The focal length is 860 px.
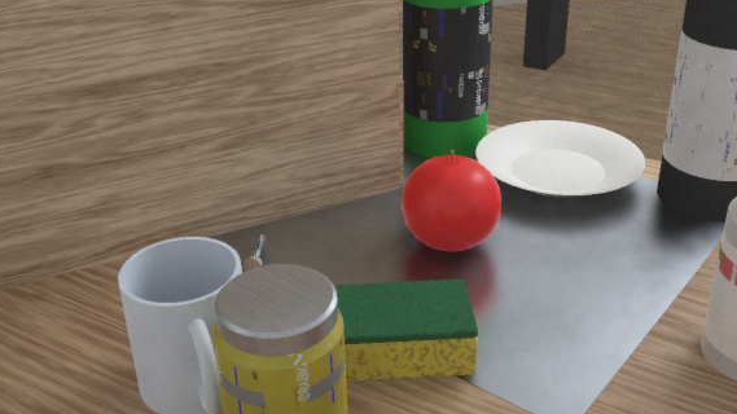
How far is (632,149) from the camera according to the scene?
2.708 ft

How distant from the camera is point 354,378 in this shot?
22.72 inches

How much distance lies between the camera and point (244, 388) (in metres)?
0.442

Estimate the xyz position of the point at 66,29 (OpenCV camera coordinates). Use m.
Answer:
(-0.218, -0.128, 0.609)

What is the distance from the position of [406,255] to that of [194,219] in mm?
182

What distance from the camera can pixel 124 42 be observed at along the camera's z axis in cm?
63.2

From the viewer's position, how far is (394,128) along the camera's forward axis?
30.46 inches

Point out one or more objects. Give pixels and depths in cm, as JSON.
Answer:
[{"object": "plate", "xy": [560, 158], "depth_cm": 84.5}, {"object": "sponge", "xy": [408, 329], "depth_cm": 56.6}]

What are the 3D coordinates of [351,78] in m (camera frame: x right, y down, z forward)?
(-0.015, -0.111, 0.730)

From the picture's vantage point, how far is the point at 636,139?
9.233 ft

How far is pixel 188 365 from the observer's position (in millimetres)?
533

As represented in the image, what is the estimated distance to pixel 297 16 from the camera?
2.239 ft
